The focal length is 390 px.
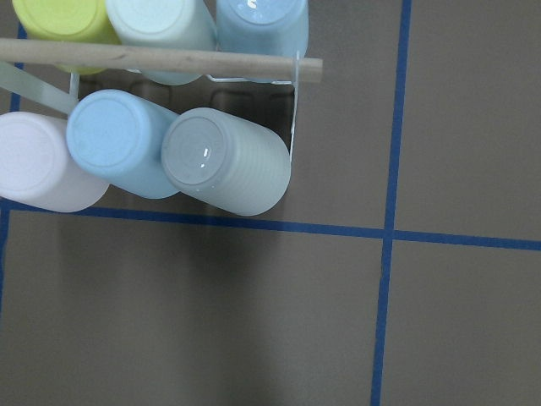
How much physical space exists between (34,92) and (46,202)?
0.126 m

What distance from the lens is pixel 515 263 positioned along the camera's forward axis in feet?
1.294

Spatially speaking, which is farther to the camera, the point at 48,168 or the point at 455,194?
the point at 455,194

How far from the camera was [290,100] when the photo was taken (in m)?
0.401

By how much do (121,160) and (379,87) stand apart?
273 millimetres

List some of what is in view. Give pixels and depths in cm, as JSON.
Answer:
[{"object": "grey cup", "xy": [229, 168], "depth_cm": 24.1}]

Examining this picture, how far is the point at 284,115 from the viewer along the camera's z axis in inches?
15.81

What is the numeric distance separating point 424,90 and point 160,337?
37.1 cm

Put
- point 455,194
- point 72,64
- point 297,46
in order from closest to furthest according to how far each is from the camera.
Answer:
1. point 72,64
2. point 297,46
3. point 455,194

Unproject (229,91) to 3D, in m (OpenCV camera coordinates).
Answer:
(-0.043, -0.113, 0.402)

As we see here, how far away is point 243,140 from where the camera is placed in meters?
0.246

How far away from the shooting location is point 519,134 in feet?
1.299

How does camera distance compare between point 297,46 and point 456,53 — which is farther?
point 456,53

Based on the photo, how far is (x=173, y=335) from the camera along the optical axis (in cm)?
40.1

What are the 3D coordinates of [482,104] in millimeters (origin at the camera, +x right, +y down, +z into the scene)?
(214, -99, 397)

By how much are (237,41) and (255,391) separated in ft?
1.084

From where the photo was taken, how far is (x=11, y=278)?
40.6 centimetres

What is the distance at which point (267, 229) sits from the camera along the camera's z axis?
401mm
